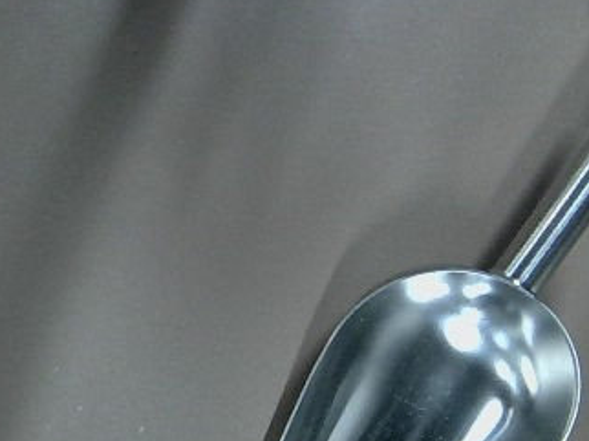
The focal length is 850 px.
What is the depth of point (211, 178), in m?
0.35
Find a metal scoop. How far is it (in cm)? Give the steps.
Location: (438, 403)
Edge pixels: (436, 271), (574, 421)
Span in the image = √((574 − 436)² + (421 − 271)²) = 204 px
True span ≈ 7.7 cm
Distance from the camera = focal length × true span / span in the image = 850 × 7.7 / 204 = 32.1 cm
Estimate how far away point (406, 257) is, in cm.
35.4
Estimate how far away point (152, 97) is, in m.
0.34
